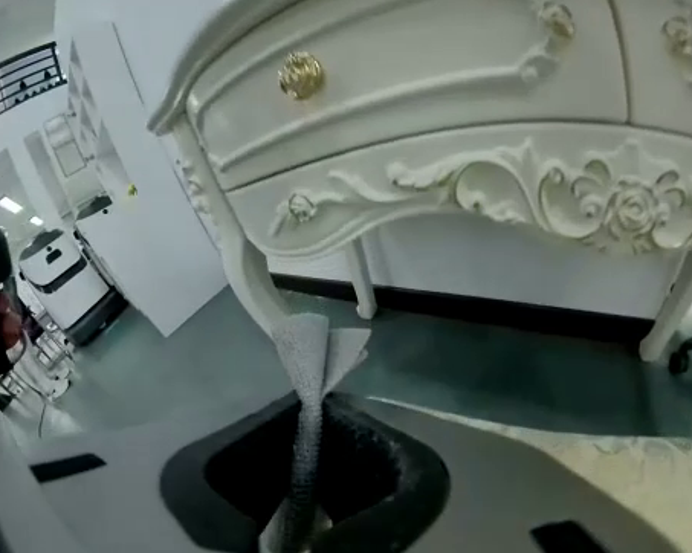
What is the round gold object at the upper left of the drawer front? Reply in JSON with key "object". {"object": "drawer knob"}
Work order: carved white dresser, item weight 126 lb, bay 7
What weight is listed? 126 lb
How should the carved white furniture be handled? Move it gently and avoid knocking its raised carvings or slender legs.
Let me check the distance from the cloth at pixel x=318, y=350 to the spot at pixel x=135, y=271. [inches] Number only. 54.2
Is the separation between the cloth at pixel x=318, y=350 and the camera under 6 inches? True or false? true
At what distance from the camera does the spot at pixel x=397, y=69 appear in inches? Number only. 4.6
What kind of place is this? It is an indoor room with white walls and a grey-green floor.
